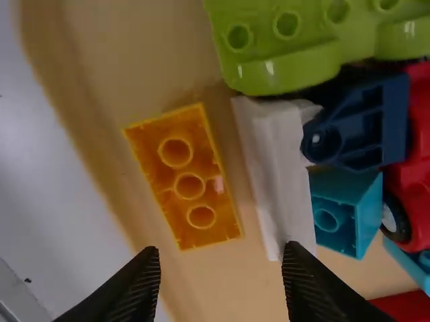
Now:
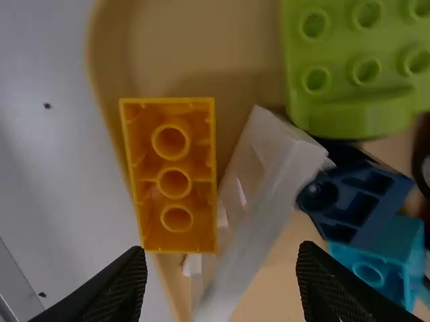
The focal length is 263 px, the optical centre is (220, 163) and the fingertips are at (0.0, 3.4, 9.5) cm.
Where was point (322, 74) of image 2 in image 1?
[244, 30]
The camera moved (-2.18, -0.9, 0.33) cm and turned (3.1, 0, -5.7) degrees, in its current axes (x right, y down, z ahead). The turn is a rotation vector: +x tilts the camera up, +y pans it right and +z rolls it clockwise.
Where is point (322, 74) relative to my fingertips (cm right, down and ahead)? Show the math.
Same point in image 1: (244, 30)
Lens distortion: small
With the camera's turn undone = (244, 30) rotated by (-3.1, 0, 5.7) degrees = (255, 50)
Parallax in x = 255 − 322 = -67 px
Pixels from centre = 255 − 220 = 35 px
Depth = (focal length × move right − pixels from centre × move ahead) / parallax = (263 × (-2.18) − 35 × 0.33) / (-67) = (-573.34 − 11.55) / (-67) = -584.89 / (-67) = 8.7 cm
Right of the camera = (x − centre x) × depth / focal length = (322 − 220) × 8.7 / 263 = 3.4 cm
Down from the camera = (y − centre y) × depth / focal length = (74 − 163) × 8.7 / 263 = -2.9 cm
Offset = (right, down, depth) − fingertips = (3.4, -2.9, 8.7) − (0.0, 3.4, 9.5) = (3.4, -6.3, -0.8) cm
Between the fingers? no
